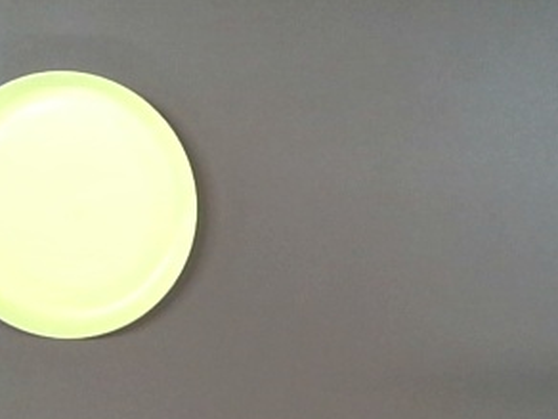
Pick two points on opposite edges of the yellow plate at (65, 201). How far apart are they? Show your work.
Real span ≈ 18.6 cm
Edges: (64, 71), (64, 337)
Span in the image = 337 - 71 = 266 px
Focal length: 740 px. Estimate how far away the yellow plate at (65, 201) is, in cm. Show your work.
Distance = focal length × real span / span in the image = 740 × 18.6 / 266 = 51.7 cm
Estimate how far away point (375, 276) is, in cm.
53.8
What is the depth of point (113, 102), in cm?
50.9
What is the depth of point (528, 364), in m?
0.547
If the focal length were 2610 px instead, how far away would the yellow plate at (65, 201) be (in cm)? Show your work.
Distance = focal length × real span / span in the image = 2610 × 18.6 / 266 = 182.5 cm
